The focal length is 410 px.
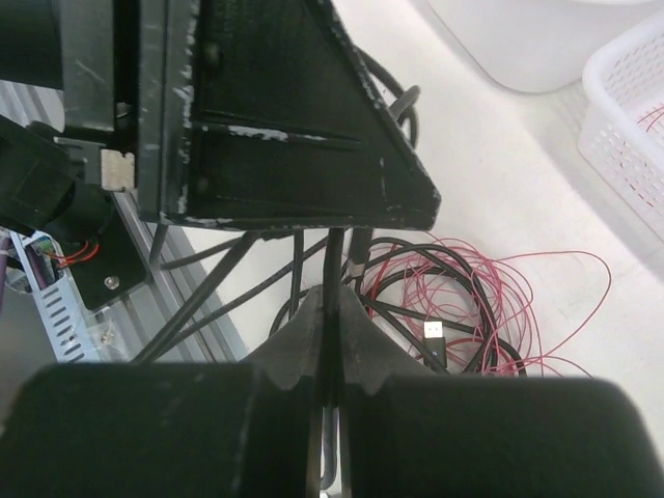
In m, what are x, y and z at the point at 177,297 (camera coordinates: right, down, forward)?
(-0.156, 0.043, 0.406)

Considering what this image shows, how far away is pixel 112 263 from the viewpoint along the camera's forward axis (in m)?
0.412

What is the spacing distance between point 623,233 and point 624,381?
0.140m

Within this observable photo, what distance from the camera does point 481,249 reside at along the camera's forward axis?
0.398 m

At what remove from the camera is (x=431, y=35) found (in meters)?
0.481

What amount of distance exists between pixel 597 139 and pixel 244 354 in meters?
0.386

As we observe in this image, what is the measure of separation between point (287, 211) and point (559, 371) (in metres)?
0.348

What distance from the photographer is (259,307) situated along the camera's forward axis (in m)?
0.397

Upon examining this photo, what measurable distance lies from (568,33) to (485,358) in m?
0.287

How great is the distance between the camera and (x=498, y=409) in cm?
3.2

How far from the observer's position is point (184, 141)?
9.2 centimetres

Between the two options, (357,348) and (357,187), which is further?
(357,187)

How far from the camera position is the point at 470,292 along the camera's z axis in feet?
1.211

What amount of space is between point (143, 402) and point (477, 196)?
16.62 inches

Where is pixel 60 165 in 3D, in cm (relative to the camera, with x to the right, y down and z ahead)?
(-22.2, -7.2, 32.7)

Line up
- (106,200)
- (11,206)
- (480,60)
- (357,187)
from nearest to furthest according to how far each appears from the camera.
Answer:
(357,187) < (11,206) < (106,200) < (480,60)

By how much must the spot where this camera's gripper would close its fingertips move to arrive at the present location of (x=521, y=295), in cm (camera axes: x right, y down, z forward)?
(18.0, 2.1, 23.2)

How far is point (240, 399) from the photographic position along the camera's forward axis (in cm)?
3.4

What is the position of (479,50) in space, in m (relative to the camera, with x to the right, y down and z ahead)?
(0.159, -0.222, 0.436)

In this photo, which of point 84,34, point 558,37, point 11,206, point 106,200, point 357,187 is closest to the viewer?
point 84,34

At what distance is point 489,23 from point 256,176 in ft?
1.297

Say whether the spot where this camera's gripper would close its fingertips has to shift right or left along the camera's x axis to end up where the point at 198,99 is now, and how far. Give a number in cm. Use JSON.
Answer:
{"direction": "left", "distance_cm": 3.0}

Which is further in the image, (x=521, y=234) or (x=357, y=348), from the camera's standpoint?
(x=521, y=234)

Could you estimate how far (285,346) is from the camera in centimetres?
9.2

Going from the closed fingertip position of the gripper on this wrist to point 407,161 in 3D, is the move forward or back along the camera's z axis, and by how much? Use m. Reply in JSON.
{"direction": "back", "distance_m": 0.025}

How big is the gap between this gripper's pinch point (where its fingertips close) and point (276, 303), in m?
0.255

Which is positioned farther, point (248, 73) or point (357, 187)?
point (357, 187)
